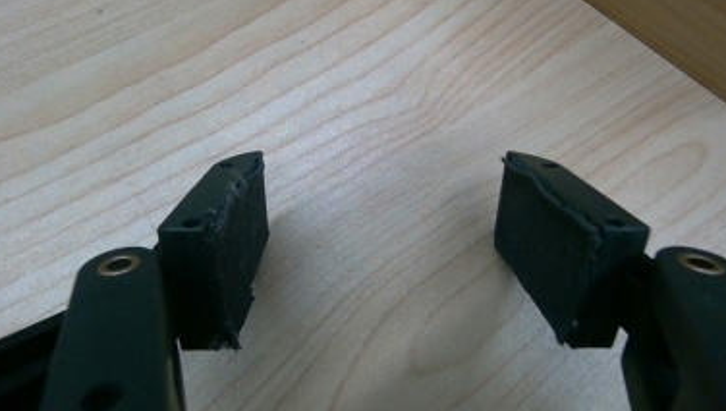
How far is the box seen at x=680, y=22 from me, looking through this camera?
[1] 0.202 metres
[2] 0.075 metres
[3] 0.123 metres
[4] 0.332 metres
[3] 0.123 metres
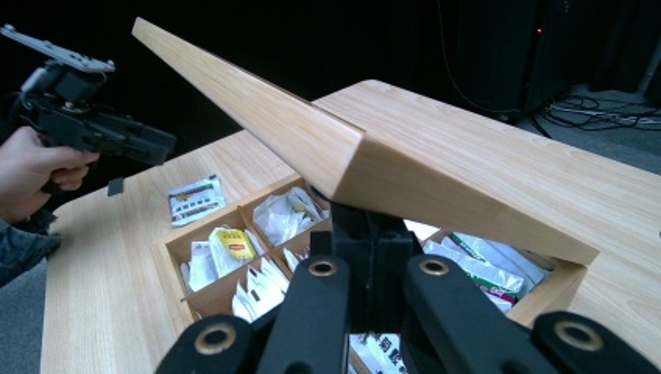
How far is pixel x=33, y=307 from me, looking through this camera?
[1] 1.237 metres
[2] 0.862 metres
[1] 1.237 metres
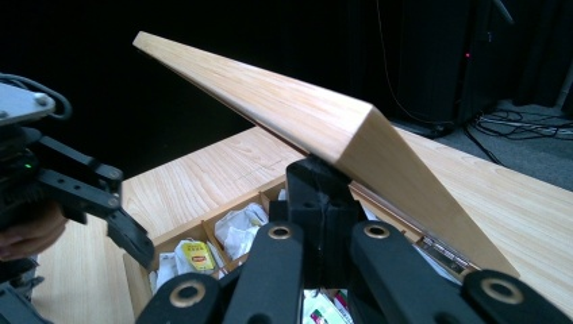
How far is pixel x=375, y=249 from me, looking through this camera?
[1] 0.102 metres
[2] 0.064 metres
[2] 0.064 metres
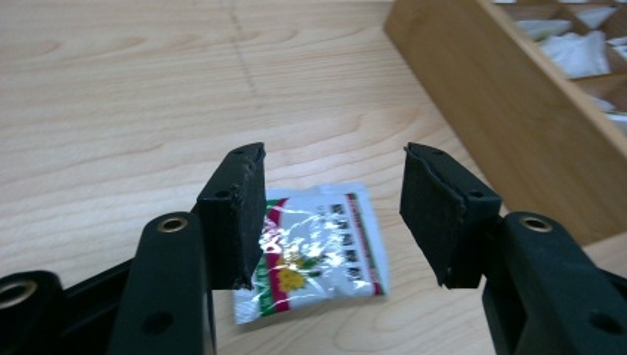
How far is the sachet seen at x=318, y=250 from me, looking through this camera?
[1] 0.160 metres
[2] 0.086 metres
[1] 0.160 metres
